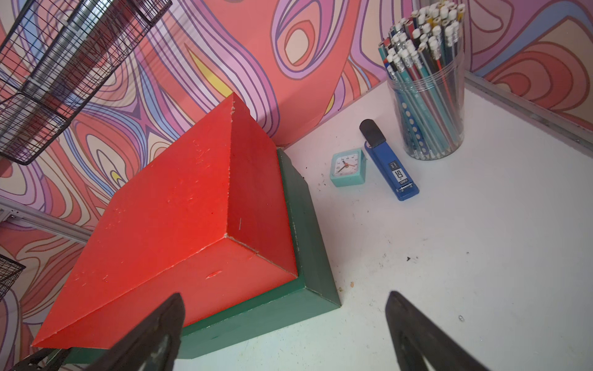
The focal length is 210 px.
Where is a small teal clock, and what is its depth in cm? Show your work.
Pixel: (349, 163)
Edges: (330, 169), (365, 165)
Size in pixels = √((365 - 330)² + (169 - 165)²) = 35 px
Physical size ≈ 6.8 cm
Distance = focal length × physical size / size in pixels = 210 × 6.8 / 35 = 40.8 cm
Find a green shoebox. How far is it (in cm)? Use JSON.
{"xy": [307, 296], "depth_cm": 25.3}
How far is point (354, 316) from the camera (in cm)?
29.5
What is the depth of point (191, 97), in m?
0.51
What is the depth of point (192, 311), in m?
0.27
